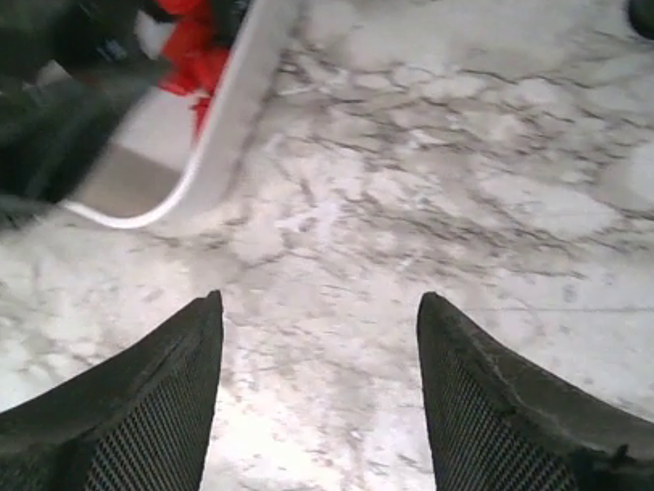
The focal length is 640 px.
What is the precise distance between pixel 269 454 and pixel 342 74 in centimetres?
23.7

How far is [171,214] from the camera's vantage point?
361mm

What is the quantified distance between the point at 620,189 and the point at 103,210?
0.29m

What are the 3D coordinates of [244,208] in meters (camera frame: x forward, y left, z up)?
(0.405, 0.053, 0.024)

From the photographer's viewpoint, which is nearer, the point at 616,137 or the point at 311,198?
the point at 616,137

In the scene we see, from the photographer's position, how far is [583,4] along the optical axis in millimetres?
341

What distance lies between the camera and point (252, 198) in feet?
1.32

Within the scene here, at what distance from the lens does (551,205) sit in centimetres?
34.0

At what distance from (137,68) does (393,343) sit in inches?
8.07

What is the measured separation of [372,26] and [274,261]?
15.6 centimetres

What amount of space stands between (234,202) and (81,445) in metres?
0.35

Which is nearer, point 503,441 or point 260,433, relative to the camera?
point 503,441

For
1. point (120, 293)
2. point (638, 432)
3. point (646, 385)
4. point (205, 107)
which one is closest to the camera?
point (638, 432)

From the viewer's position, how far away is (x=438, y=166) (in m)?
0.36

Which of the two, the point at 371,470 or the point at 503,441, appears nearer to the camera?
the point at 503,441

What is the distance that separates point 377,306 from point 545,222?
105mm

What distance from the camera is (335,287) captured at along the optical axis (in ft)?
1.25

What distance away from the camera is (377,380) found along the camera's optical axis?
1.203 ft

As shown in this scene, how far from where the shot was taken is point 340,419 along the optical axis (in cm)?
37.3

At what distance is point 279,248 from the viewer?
39.4 cm

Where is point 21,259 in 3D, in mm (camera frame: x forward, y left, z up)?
(467, 226, -11)

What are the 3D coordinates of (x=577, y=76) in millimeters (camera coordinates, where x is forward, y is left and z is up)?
(340, -136, 92)

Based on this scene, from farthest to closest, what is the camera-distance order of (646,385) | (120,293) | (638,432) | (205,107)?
(120,293) → (205,107) → (646,385) → (638,432)
